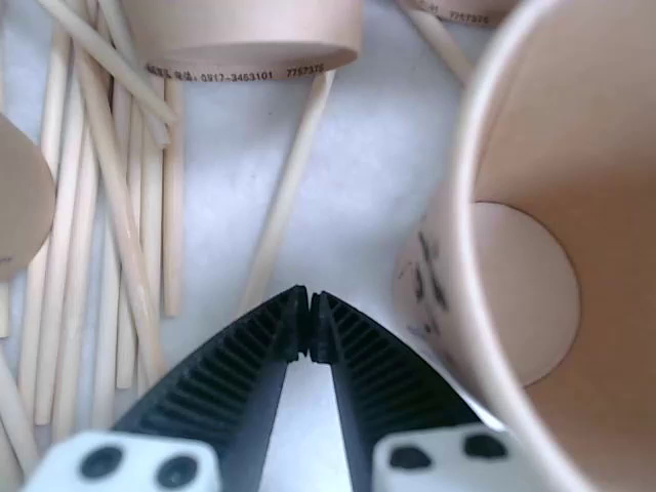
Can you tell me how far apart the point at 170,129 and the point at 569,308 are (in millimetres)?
132

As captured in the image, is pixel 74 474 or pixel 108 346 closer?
pixel 74 474

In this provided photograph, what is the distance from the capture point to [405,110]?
0.143 metres

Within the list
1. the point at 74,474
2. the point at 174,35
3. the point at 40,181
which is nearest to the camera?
the point at 74,474

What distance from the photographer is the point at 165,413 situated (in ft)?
0.291

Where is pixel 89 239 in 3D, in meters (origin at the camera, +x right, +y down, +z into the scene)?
(-0.073, -0.002, 0.136)

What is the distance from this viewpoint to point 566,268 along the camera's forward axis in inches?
5.56

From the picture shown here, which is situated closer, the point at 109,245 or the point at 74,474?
the point at 74,474

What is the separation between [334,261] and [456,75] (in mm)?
69

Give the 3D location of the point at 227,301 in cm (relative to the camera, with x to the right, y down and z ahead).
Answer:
(-3.3, 1.6, 13.6)

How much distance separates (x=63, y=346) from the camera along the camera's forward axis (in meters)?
0.134

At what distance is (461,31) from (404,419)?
0.389ft

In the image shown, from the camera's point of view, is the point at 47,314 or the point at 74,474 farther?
the point at 47,314

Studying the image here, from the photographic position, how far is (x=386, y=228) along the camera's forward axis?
0.457 ft

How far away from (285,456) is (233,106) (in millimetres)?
105

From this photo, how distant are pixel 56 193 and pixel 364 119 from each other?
0.095 m

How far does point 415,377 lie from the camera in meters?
0.098

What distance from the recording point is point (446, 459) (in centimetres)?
7.4

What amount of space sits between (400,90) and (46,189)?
0.109 metres

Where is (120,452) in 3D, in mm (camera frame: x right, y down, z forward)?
(-35, 33, 74)

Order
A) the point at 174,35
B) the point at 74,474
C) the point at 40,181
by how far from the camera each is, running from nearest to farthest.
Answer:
the point at 74,474, the point at 174,35, the point at 40,181

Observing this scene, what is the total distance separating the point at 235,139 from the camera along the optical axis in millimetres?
142

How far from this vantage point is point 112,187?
0.446 ft
